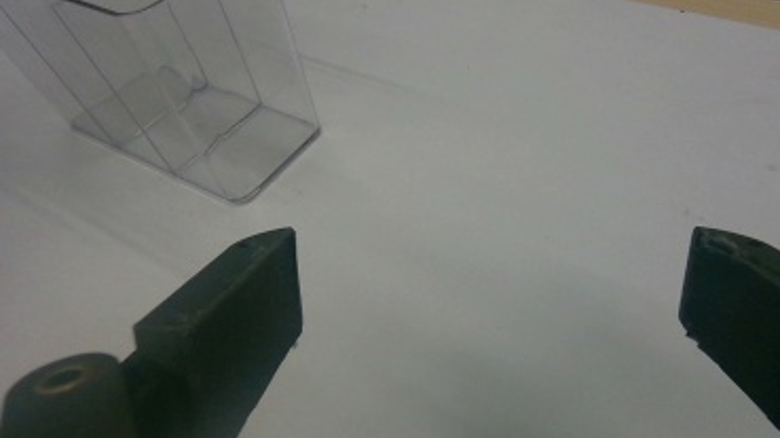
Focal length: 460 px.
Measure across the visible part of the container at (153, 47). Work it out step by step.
Real size ~ 12.7 cm
Opposite edges: (36, 85), (305, 85)
Size in pixels = 305 - 36 = 269 px
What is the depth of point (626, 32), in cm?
27.3
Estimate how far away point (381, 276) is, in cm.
17.6
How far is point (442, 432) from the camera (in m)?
0.140
